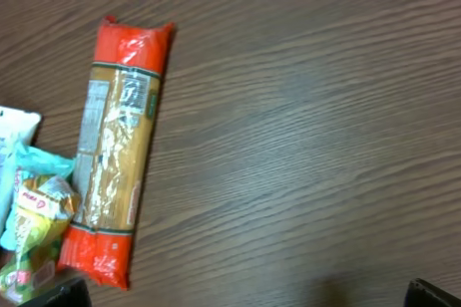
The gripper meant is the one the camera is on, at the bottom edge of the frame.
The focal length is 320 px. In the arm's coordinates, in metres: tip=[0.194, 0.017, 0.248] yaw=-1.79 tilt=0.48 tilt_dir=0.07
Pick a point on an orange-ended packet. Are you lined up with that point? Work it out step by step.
Orange-ended packet: pixel (121, 106)
Spot straight below the gripper: (281, 218)
Error right in the picture: about -0.172 m
Error up in the picture: about 0.120 m
Picture right, in the arm's axes = (cos(yaw), sin(yaw)) = (cos(-1.79), sin(-1.79)) = (-0.217, -0.976)
Picture up, in the arm's axes = (-sin(yaw), cos(yaw)) = (0.976, -0.217)
Move = error right * picture right + error up * picture up = -0.172 * (-0.217, -0.976) + 0.120 * (0.976, -0.217) = (0.154, 0.142) m
Target = tip + move = (0.194, 0.017) + (0.154, 0.142) = (0.348, 0.159) m
Length of the move = sqrt(0.154^2 + 0.142^2) = 0.209 m
Lined up (within 0.02 m)? 0.209 >= 0.02, so no
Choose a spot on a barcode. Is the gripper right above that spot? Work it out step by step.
Barcode: pixel (136, 80)
Spot straight below the gripper: (281, 218)
Error right in the picture: about -0.157 m
Error up in the picture: about 0.149 m
Picture right, in the arm's axes = (cos(yaw), sin(yaw)) = (cos(-1.79), sin(-1.79)) = (-0.217, -0.976)
Picture up, in the arm's axes = (-sin(yaw), cos(yaw)) = (0.976, -0.217)
Move = error right * picture right + error up * picture up = -0.157 * (-0.217, -0.976) + 0.149 * (0.976, -0.217) = (0.179, 0.121) m
Target = tip + move = (0.194, 0.017) + (0.179, 0.121) = (0.373, 0.138) m
Length of the move = sqrt(0.179^2 + 0.121^2) = 0.216 m
Lined up (within 0.02 m)? 0.216 >= 0.02, so no
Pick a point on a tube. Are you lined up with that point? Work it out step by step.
Tube: pixel (1, 126)
Spot straight below the gripper: (281, 218)
Error right in the picture: about -0.327 m
Error up in the picture: about 0.103 m
Picture right, in the arm's axes = (cos(yaw), sin(yaw)) = (cos(-1.79), sin(-1.79)) = (-0.217, -0.976)
Picture up, in the arm's axes = (-sin(yaw), cos(yaw)) = (0.976, -0.217)
Move = error right * picture right + error up * picture up = -0.327 * (-0.217, -0.976) + 0.103 * (0.976, -0.217) = (0.171, 0.297) m
Target = tip + move = (0.194, 0.017) + (0.171, 0.297) = (0.365, 0.314) m
Length of the move = sqrt(0.171^2 + 0.297^2) = 0.343 m
Lined up (within 0.02 m)? 0.343 >= 0.02, so no
